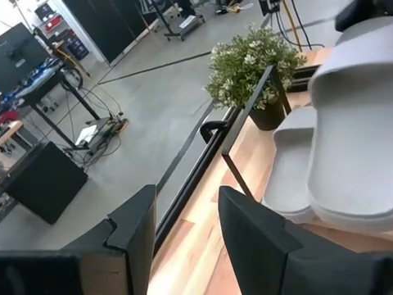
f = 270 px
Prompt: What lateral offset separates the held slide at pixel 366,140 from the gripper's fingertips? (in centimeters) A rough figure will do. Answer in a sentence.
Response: For the fingers to line up with the held slide at pixel 366,140, the hand should shift 18 centimeters to the right.

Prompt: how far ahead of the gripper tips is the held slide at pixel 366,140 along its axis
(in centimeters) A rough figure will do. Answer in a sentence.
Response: The axial distance from the jaws to the held slide at pixel 366,140 is 14 centimeters.

